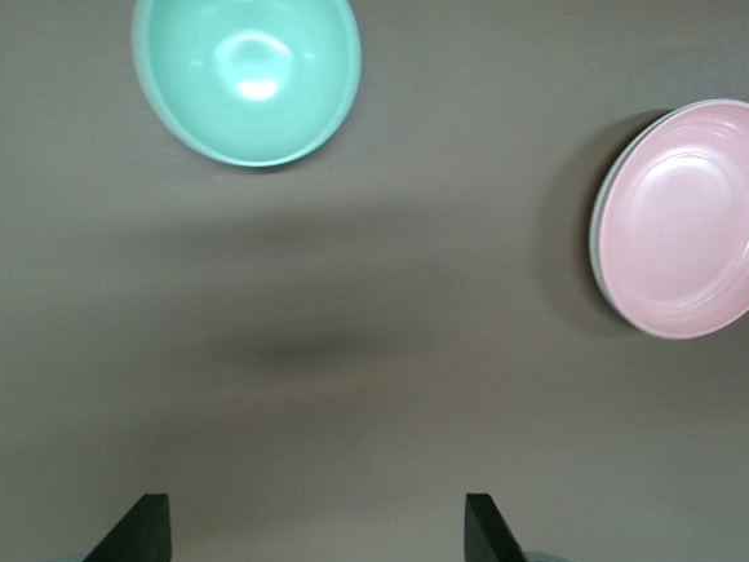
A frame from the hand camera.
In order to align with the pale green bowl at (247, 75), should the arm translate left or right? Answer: Left.
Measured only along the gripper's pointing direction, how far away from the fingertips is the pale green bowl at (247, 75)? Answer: Around 209 mm.
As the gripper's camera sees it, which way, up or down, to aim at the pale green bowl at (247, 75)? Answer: Up.
